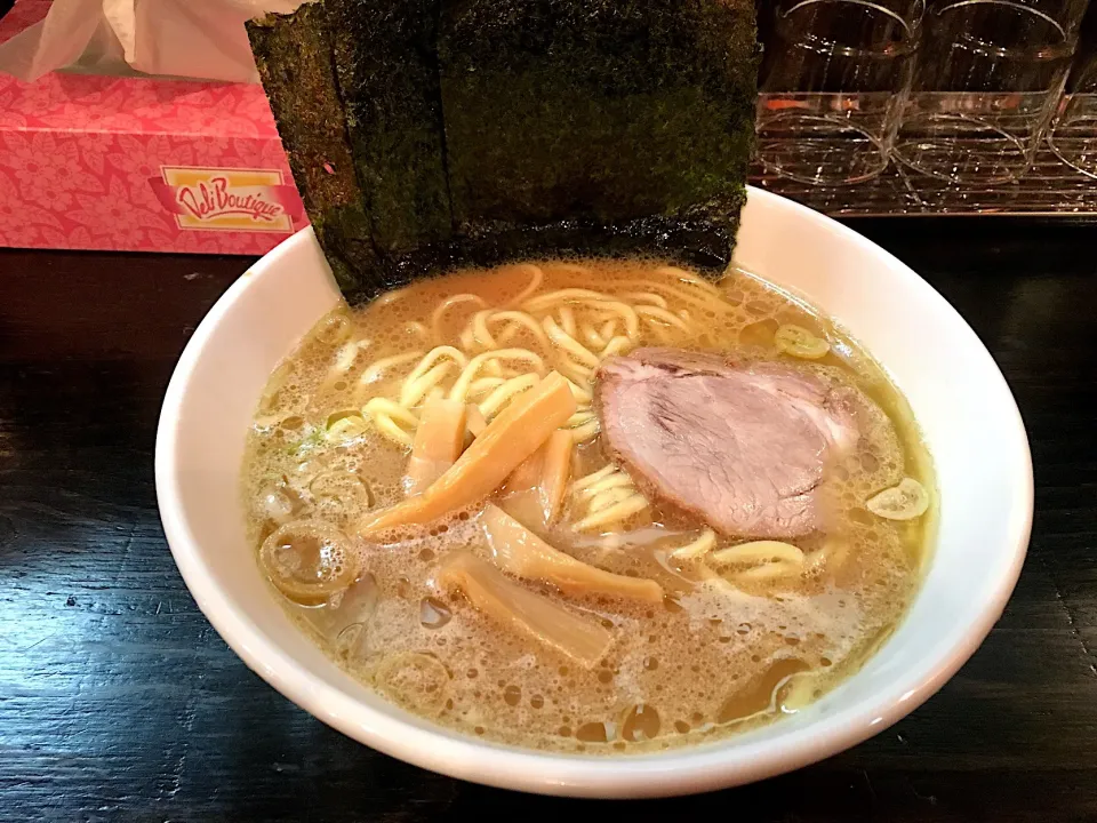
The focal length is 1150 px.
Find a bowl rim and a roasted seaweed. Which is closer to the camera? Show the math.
Bowl rim: at (539, 762), depth ~ 22.5 cm
Roasted seaweed: at (317, 138), depth ~ 32.1 cm
Compare the depths: 22.5 < 32.1
Closer: bowl rim
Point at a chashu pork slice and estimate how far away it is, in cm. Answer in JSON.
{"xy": [723, 436], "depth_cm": 33.0}
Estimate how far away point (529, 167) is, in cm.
35.7
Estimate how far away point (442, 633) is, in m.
0.276
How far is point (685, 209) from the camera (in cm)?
37.1
